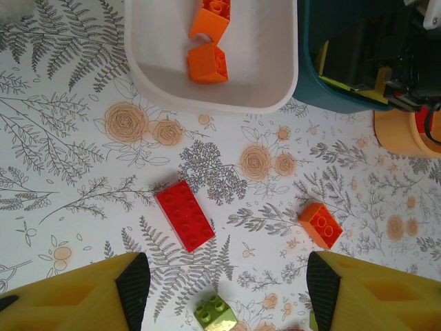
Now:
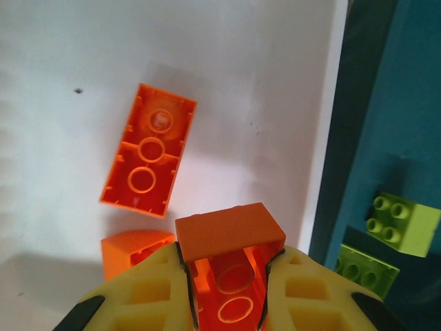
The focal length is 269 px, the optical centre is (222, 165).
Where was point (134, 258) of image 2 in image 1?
[212, 49]
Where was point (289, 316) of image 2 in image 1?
on the gripper
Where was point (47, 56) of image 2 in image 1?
out of view
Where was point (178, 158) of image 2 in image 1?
[228, 3]
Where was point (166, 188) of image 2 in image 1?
[226, 13]
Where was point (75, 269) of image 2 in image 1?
[168, 75]
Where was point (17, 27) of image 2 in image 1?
out of view
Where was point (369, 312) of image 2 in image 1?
on the gripper
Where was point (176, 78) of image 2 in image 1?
out of view
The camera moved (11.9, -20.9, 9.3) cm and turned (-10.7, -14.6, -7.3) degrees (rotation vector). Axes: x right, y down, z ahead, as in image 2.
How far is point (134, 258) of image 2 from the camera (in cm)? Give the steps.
In image 1: (212, 49)
Lens distortion: small
Without the rotation = (212, 49) rotated by (10.7, 14.6, 7.3) degrees = (305, -18)
Parallax in y = -18 - 258 = -276 px
Pixels from centre = -18 - 165 = -183 px
Depth = (focal length × move down - pixels from centre × move ahead) / parallax = (269 × (-20.9) - (-183) × 9.3) / (-276) = (-5622.1 - (-1701.9)) / (-276) = -3920.2 / (-276) = 14.2 cm
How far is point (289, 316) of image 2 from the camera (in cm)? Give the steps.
In image 1: it moves with the camera, so can't triangulate
Estimated depth ≈ 5.4 cm
